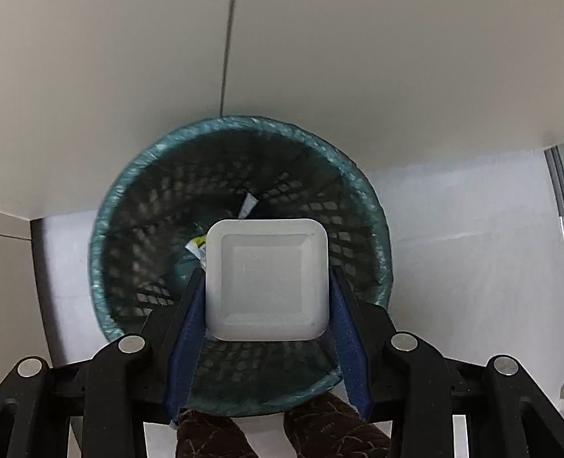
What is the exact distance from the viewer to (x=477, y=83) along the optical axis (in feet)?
1.113

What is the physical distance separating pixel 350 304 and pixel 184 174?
0.309 m

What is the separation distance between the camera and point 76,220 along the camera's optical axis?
0.688 meters

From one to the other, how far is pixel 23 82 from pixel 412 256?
2.844 feet

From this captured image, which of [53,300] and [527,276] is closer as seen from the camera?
[53,300]

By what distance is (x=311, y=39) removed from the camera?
227 mm

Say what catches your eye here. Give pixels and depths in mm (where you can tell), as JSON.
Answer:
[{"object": "white square-bottomed bottle", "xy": [268, 280], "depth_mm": 110}, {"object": "teal mesh wastebasket", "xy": [133, 215]}, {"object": "pale floor", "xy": [469, 255], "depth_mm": 897}]

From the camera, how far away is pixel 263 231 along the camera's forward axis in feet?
0.366

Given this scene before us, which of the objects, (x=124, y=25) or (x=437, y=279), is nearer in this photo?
(x=124, y=25)

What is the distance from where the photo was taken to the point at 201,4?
0.169 metres

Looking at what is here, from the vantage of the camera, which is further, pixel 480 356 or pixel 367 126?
pixel 480 356

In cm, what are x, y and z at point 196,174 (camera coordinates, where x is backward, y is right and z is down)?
(-38.6, -9.6, -6.1)

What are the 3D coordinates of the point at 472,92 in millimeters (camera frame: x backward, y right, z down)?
(-364, 238, -162)

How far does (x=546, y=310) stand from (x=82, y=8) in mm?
1397

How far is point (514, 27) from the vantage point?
0.710 feet

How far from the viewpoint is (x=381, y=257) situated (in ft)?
1.065

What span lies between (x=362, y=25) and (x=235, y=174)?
0.800ft

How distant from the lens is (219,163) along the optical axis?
0.379m
